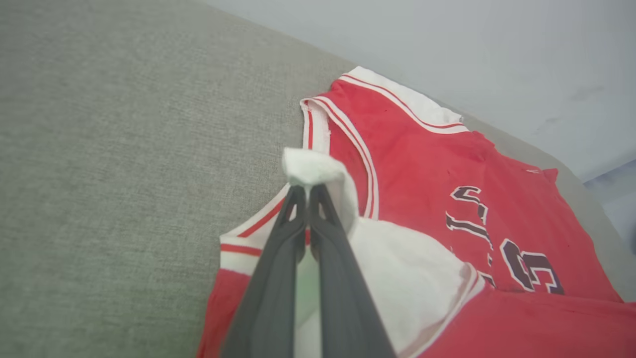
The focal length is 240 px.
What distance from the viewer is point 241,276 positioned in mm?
122

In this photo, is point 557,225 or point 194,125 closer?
point 194,125

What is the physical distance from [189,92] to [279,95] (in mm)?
73

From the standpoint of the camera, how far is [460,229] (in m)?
0.196

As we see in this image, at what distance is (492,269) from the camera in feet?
0.628

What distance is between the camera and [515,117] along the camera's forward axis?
620mm

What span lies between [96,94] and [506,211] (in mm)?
364

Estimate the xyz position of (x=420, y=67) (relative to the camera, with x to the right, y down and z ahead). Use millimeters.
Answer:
(222, -216, 520)

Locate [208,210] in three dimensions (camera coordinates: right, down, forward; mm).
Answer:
(-60, 23, 137)

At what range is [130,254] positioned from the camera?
111 millimetres

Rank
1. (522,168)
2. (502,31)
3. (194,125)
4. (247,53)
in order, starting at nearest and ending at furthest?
(194,125)
(247,53)
(522,168)
(502,31)

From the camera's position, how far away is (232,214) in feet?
0.462

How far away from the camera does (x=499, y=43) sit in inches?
18.78

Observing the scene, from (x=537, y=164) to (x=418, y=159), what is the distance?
0.304m

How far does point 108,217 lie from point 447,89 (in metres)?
0.634

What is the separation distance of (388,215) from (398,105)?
0.436ft

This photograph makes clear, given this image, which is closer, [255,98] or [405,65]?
[255,98]

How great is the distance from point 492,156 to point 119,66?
371 millimetres

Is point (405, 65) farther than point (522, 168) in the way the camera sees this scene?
Yes

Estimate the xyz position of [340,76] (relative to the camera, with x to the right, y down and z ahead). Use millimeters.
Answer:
(26, -100, 267)

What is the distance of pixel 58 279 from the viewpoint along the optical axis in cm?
9.6

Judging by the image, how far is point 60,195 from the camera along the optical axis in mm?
113

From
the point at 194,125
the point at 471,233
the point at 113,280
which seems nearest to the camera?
the point at 113,280
